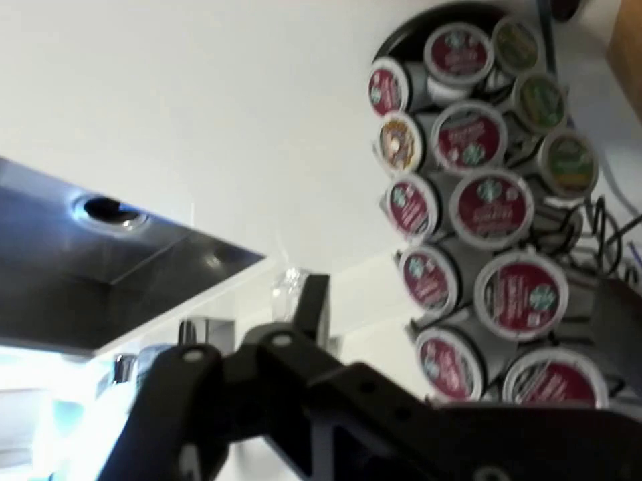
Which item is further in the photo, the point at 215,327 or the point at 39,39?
the point at 215,327

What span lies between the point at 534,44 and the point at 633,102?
128 mm

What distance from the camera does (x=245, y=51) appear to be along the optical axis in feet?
1.403

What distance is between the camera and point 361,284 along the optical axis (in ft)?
2.501

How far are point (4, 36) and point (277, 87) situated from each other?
0.213m

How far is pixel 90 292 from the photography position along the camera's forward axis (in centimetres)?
111.1

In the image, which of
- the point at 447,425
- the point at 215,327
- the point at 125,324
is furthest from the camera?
the point at 125,324

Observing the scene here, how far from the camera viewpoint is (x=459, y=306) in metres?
0.295

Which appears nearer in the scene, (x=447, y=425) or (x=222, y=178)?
(x=447, y=425)

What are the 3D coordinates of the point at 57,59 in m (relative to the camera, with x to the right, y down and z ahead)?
(-0.215, -0.149, 0.426)

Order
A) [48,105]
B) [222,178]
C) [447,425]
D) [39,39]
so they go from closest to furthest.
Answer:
[447,425] < [39,39] < [48,105] < [222,178]

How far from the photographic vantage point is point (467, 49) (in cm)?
34.6

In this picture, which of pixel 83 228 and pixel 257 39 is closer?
pixel 257 39

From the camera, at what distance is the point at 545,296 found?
10.05 inches

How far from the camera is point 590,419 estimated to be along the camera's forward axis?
0.289 feet

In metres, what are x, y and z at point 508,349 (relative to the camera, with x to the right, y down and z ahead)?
(0.104, 0.061, 0.263)

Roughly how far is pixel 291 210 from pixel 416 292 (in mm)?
345

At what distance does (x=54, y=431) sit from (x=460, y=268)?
1230mm

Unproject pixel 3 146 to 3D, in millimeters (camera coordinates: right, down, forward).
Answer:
(-306, -91, 508)

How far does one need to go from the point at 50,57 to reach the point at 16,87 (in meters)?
0.049

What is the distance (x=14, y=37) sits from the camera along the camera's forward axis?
408mm

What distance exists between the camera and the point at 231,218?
648mm

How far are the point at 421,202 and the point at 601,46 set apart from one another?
0.914 ft
